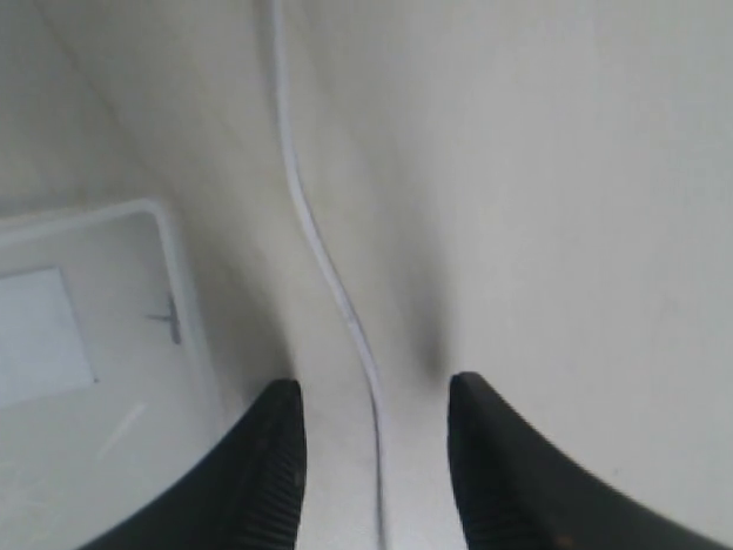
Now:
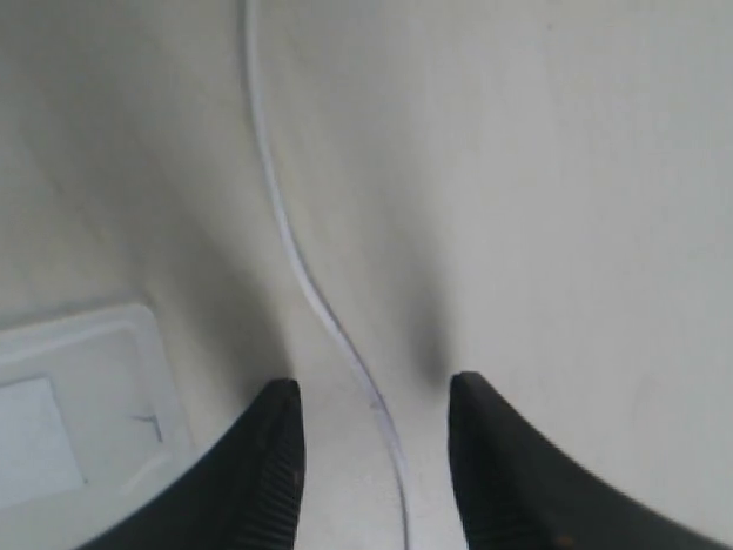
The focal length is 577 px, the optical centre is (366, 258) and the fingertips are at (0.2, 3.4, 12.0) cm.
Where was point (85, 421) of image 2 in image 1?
[97, 317]
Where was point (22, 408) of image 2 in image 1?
[29, 300]
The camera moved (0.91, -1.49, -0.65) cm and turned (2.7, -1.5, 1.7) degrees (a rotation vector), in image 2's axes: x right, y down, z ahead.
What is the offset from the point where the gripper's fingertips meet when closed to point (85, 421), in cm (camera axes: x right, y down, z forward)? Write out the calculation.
In image 1: (97, 317)
Lens distortion: small
Corrected for the turn = (97, 317) rotated by (-2.7, 1.5, -1.7) degrees = (116, 351)
Disparity in y = 351 - 421 = -70 px
Pixels from centre = 351 - 258 = 93 px
Depth = (focal length * move down - pixels from centre * move ahead) / disparity = (577 * (-1.49) - 93 * (-0.65)) / (-70) = (-859.73 - (-60.45)) / (-70) = -799.28 / (-70) = 11.4 cm
Right of the camera = (x - centre x) * depth / focal length = (85 - 366) * 11.4 / 577 = -5.6 cm
Down from the camera = (y - centre y) * depth / focal length = (421 - 258) * 11.4 / 577 = 3.2 cm
Offset = (right, down, depth) - fingertips = (-5.6, 3.2, 11.4) - (0.2, 3.4, 12.0) = (-5.8, -0.2, -0.6) cm
Between the fingers? no
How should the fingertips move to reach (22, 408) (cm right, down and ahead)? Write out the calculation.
In image 1: (29, 300)
Lens distortion: small
Corrected for the turn = (29, 300) rotated by (-2.7, 1.5, -1.7) degrees = (49, 336)
Disparity in y = 336 - 408 = -72 px
Pixels from centre = 336 - 258 = 78 px
Depth = (focal length * move down - pixels from centre * move ahead) / disparity = (577 * (-1.49) - 78 * (-0.65)) / (-72) = (-859.73 - (-50.7)) / (-72) = -809.03 / (-72) = 11.2 cm
Right of the camera = (x - centre x) * depth / focal length = (22 - 366) * 11.2 / 577 = -6.7 cm
Down from the camera = (y - centre y) * depth / focal length = (408 - 258) * 11.2 / 577 = 2.9 cm
Offset = (right, down, depth) - fingertips = (-6.7, 2.9, 11.2) - (0.2, 3.4, 12.0) = (-6.9, -0.5, -0.8) cm
Between the fingers? no
